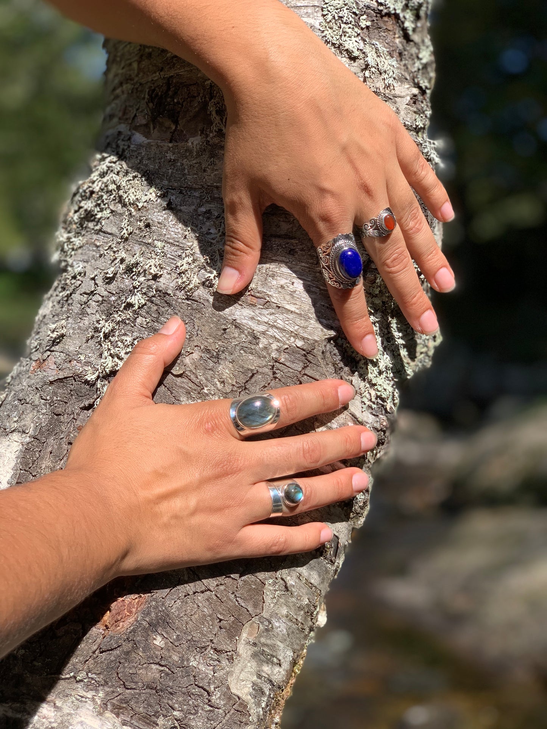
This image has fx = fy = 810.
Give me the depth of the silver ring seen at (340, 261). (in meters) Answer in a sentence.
Measured from the camera, the silver ring seen at (340, 261) is 0.413 m away.
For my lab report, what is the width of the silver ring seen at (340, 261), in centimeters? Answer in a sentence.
Measured across, the silver ring seen at (340, 261) comes to 2.1 cm.
